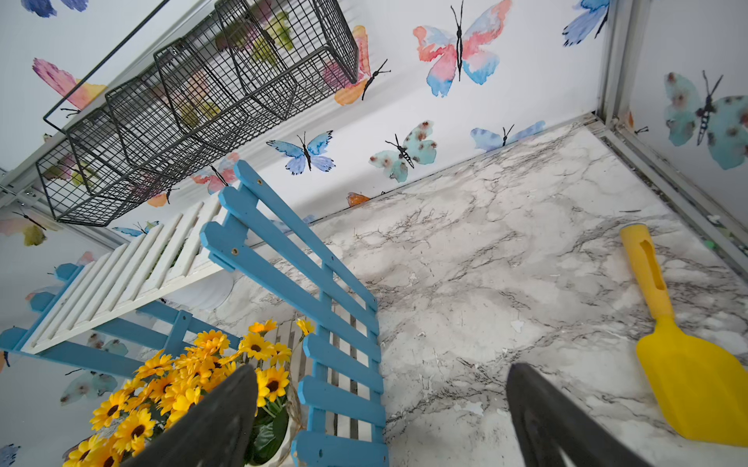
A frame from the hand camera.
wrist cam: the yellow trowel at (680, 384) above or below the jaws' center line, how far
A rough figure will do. 13 cm down
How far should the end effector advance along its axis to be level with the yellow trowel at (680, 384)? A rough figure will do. about 9 cm
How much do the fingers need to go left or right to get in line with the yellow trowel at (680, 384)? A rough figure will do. 27 cm to the right
